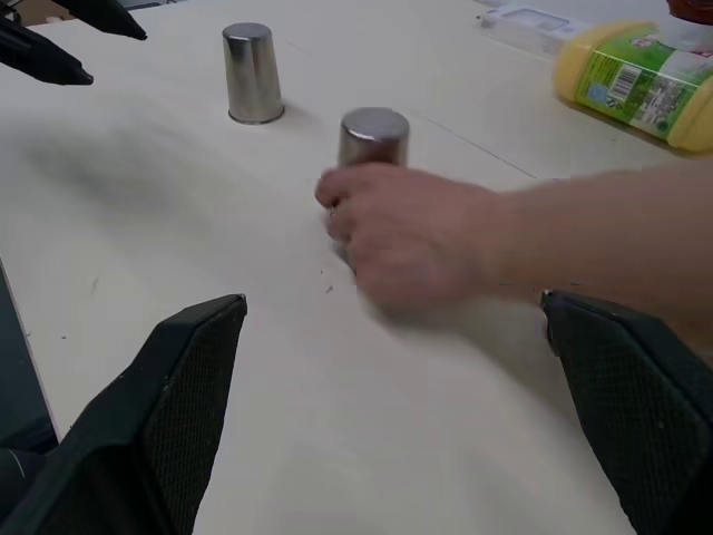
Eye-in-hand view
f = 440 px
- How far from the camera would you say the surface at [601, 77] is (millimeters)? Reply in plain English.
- The z-distance from the camera to the surface at [601, 77] is 445 millimeters.
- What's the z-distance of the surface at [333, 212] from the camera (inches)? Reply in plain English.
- Seen from the camera, the surface at [333, 212] lies at a depth of 11.7 inches.
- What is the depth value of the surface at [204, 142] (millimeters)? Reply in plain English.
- From the lens, the surface at [204, 142] is about 412 millimeters away.
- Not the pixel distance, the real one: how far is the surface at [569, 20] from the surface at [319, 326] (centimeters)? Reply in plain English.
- Going straight from the surface at [569, 20] to the surface at [319, 326] covers 62.5 centimeters.
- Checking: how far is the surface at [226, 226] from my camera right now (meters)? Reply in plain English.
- The distance from the camera to the surface at [226, 226] is 0.328 meters.
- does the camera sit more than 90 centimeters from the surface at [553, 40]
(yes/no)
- No
